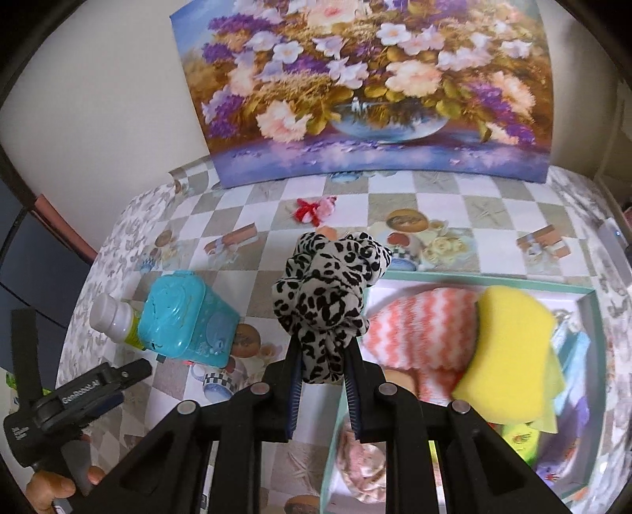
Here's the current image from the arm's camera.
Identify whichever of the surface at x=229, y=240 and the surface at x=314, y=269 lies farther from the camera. The surface at x=229, y=240.
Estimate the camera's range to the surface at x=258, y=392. 7.6 cm.
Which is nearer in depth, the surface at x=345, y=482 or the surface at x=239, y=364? The surface at x=345, y=482.
